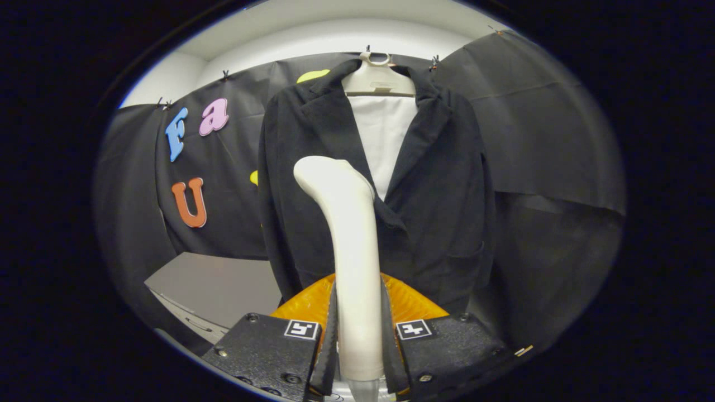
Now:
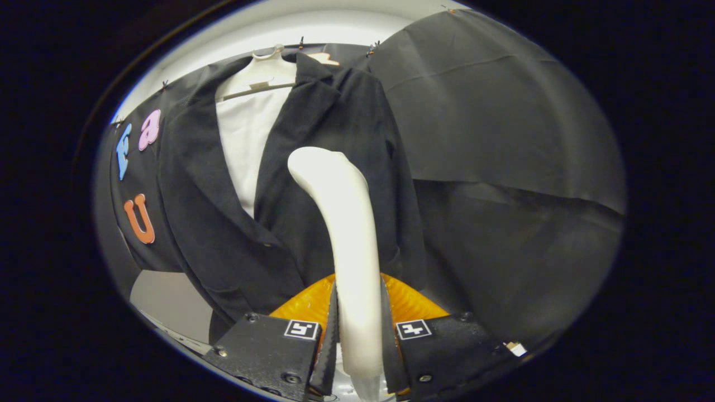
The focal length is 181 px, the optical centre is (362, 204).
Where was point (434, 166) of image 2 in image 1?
[501, 178]
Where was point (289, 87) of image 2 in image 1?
[412, 97]
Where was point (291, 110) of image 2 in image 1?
[426, 118]
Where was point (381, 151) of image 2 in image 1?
[478, 162]
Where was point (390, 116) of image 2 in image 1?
[481, 133]
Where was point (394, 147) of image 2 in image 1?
[484, 160]
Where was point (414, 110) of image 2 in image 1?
[483, 127]
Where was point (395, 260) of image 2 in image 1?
[481, 250]
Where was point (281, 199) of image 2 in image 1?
[413, 189]
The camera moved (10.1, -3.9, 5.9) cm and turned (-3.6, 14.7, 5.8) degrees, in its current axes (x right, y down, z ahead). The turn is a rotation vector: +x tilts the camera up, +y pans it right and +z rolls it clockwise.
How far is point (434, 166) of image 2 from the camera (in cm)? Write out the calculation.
Match in image 1: (501, 178)
Lens distortion: too large to triangulate
Depth by eye ≈ 47.1 cm
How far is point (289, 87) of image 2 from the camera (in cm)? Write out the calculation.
Match in image 1: (412, 97)
Lens distortion: too large to triangulate
Depth by eye ≈ 18.5 cm
